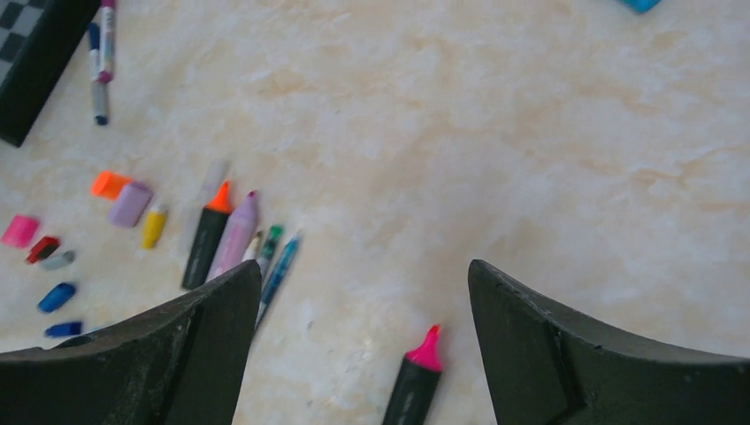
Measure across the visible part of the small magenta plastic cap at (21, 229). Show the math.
Actual size ≈ 3.4 cm
Endpoints: (12, 246), (28, 216)
Size in the image = √((28 - 12)² + (246 - 216)²) = 34 px
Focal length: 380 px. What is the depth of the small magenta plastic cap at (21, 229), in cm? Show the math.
Depth = focal length × actual size / size in the image = 380 × 3.4 / 34 = 38.0 cm
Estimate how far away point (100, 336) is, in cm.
7.7
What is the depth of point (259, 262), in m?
0.316
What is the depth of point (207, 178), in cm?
36.0
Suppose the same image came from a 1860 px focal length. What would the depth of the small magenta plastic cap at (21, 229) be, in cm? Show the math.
Depth = focal length × actual size / size in the image = 1860 × 3.4 / 34 = 186.0 cm
